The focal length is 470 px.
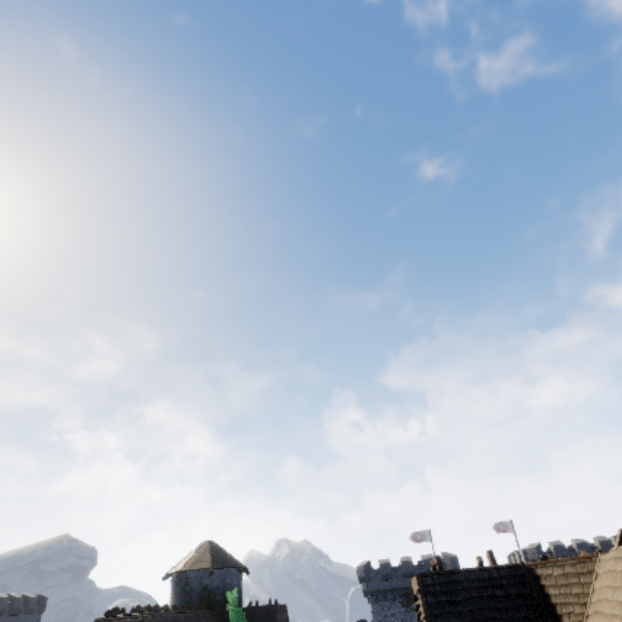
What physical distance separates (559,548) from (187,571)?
42456mm

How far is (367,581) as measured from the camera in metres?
53.8

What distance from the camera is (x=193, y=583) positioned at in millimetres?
34235

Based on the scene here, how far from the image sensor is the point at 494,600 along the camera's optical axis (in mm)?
12238

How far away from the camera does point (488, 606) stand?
1212cm

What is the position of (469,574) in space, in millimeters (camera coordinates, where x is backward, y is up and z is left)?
(-12993, -7458, -4457)

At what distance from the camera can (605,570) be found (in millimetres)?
10990

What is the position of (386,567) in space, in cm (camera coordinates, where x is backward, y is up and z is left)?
(-5418, -3026, -882)

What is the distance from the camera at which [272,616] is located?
109ft

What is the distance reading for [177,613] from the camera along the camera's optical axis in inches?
1075

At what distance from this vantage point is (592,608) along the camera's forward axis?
10863 millimetres

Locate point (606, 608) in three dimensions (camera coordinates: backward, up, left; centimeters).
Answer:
(-1014, -656, -650)

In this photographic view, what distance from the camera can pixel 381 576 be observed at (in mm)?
53812
